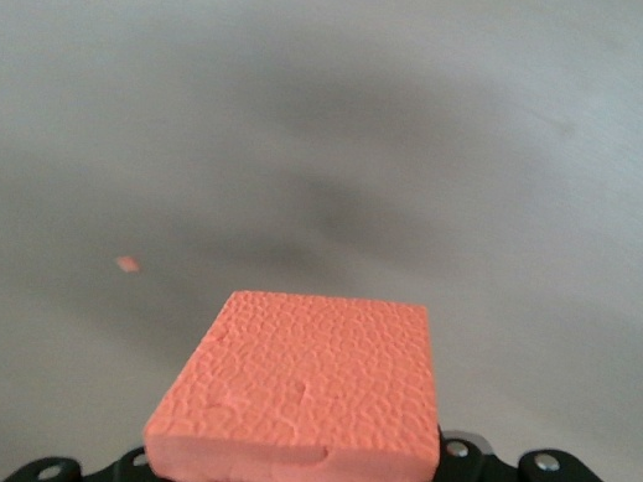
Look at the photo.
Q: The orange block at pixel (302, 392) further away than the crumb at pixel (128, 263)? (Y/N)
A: N
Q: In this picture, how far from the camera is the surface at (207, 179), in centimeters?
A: 32 centimeters
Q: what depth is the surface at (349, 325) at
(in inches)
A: 6 inches
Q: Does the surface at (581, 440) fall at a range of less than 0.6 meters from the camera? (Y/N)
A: Y
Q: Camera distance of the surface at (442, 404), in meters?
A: 0.31 meters
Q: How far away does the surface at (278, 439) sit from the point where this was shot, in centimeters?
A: 10 centimeters
